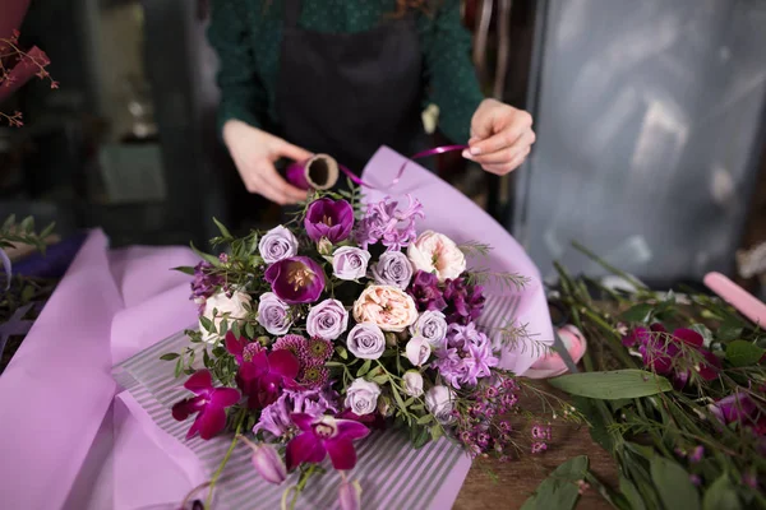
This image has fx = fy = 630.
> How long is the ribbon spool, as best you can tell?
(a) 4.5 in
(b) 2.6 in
(b)
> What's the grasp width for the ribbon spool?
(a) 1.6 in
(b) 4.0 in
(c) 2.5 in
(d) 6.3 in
(a)
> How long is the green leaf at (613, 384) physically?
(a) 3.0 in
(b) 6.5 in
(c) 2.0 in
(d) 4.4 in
(d)
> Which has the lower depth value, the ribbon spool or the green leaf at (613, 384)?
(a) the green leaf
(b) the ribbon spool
(a)
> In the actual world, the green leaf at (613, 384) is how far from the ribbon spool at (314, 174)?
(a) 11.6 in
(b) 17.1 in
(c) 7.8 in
(b)
